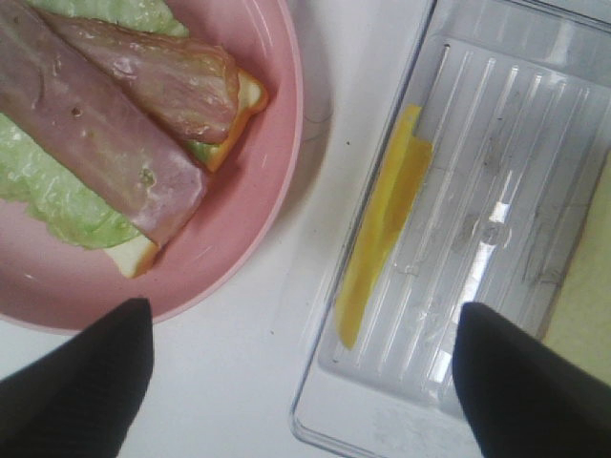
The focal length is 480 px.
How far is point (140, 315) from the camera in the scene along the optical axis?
0.11m

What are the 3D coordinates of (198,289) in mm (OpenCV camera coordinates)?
(-48, 35, 214)

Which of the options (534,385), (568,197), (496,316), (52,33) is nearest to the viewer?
(534,385)

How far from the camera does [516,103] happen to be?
0.22 metres

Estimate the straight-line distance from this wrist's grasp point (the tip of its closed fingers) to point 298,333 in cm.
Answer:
12.4

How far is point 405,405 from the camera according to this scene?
0.789 feet

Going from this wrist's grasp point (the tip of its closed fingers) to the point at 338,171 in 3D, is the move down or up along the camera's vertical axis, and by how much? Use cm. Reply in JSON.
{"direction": "up", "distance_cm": 5.1}

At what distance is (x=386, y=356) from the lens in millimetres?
238

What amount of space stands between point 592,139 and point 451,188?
6.6 centimetres

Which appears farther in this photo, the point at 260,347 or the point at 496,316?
the point at 260,347

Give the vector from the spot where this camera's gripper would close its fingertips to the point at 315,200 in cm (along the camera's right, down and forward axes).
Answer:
(0.4, -3.7, 11.2)

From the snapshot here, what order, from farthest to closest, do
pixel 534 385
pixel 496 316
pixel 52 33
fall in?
pixel 52 33, pixel 496 316, pixel 534 385

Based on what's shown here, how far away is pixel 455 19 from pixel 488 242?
10.4 cm

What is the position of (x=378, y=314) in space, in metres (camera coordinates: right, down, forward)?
(0.036, 0.050, 0.236)

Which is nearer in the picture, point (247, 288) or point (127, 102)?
point (127, 102)

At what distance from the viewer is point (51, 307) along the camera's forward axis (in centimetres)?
22.6

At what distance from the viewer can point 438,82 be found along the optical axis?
0.730 ft

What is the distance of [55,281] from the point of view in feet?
0.77

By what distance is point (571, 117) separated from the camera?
0.22 m

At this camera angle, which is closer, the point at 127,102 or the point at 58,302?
the point at 127,102

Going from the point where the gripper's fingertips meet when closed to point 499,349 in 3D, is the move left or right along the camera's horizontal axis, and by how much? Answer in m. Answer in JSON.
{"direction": "right", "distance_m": 0.039}

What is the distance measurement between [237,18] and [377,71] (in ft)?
0.22

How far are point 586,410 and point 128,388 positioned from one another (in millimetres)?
88

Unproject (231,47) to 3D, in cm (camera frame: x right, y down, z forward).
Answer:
(-3.4, -7.5, 21.7)

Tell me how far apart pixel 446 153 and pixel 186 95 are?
121 millimetres

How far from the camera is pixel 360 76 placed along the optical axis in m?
0.22

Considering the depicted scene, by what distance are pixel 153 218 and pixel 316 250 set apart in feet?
0.26
